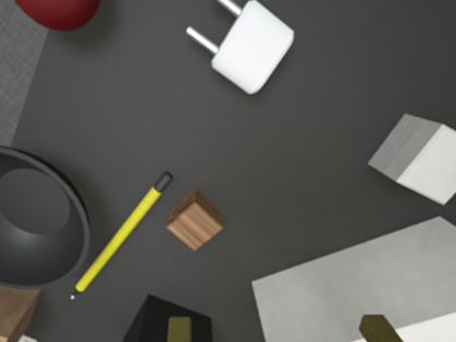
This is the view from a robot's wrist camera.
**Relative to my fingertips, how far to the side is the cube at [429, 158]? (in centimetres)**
right 9.0

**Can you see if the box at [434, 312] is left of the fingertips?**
No

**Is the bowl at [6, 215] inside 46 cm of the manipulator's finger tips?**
Yes

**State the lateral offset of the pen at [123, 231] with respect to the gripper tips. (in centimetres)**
left 7.6

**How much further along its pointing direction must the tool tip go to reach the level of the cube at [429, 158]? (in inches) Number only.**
2.7

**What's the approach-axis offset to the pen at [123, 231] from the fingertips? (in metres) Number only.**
0.099

